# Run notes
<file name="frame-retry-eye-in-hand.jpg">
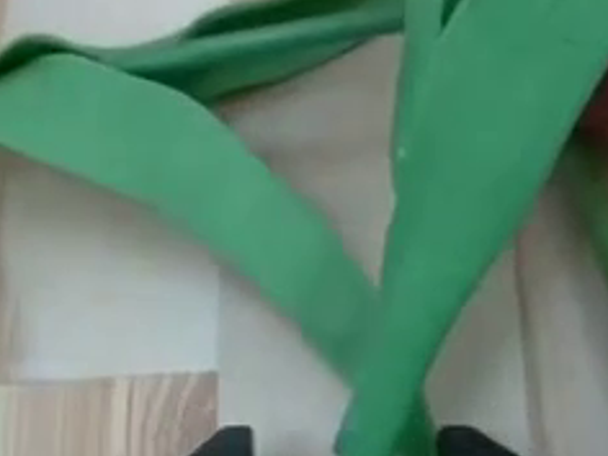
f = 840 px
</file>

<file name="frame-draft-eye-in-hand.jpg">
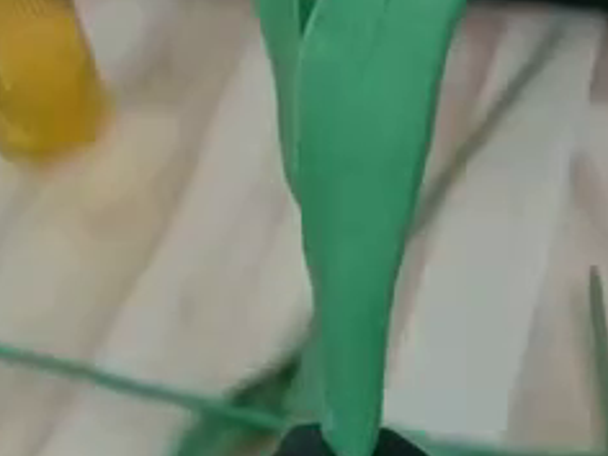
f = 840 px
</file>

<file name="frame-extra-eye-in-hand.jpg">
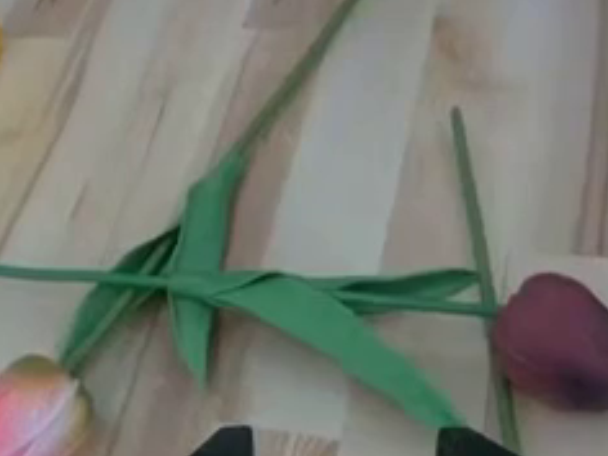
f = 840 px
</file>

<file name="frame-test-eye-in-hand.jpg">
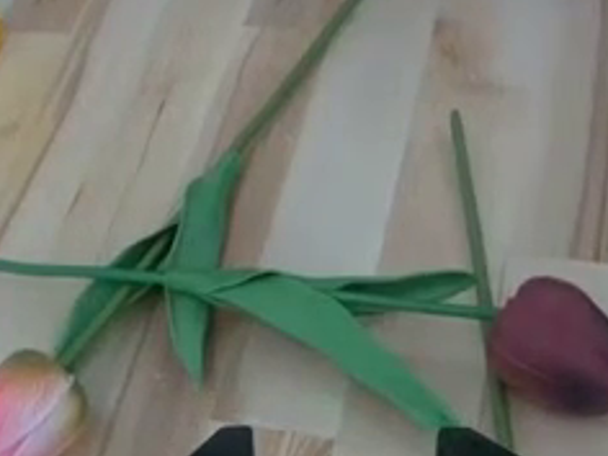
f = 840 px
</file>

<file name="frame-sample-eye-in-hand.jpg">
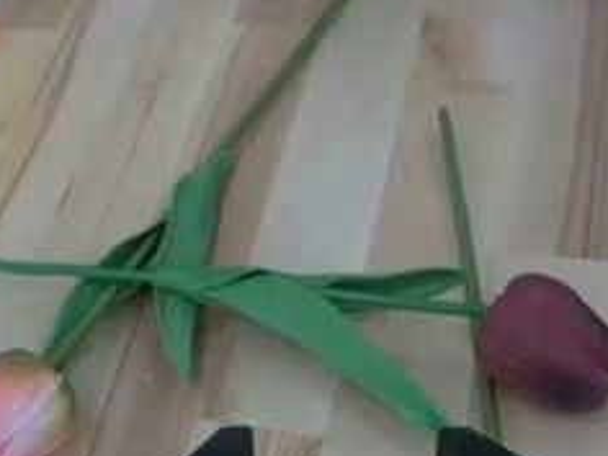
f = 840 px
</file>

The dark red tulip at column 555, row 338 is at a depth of 245 mm.
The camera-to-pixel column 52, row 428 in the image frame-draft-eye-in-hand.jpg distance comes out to 301 mm.
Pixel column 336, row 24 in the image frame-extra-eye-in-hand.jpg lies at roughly 387 mm from the camera.
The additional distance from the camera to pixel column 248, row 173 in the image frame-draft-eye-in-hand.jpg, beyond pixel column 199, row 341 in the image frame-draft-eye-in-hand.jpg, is 53 mm.
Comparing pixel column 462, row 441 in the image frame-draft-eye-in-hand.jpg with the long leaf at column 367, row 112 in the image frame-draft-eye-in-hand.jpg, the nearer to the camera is the long leaf at column 367, row 112 in the image frame-draft-eye-in-hand.jpg.
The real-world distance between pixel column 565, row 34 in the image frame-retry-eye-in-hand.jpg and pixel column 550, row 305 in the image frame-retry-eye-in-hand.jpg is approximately 36 mm.
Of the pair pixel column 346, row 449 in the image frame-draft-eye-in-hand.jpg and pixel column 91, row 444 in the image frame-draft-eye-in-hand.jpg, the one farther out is pixel column 91, row 444 in the image frame-draft-eye-in-hand.jpg.
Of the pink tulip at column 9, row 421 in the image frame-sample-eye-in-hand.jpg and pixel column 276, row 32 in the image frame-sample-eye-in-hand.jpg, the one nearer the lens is the pink tulip at column 9, row 421 in the image frame-sample-eye-in-hand.jpg.
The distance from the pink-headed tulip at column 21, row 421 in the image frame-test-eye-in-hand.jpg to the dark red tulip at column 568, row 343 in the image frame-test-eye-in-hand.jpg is 168 mm.
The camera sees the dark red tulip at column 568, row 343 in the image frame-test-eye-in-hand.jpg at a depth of 244 mm.
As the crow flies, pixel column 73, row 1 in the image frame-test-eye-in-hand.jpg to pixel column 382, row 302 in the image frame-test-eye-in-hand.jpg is 248 mm.
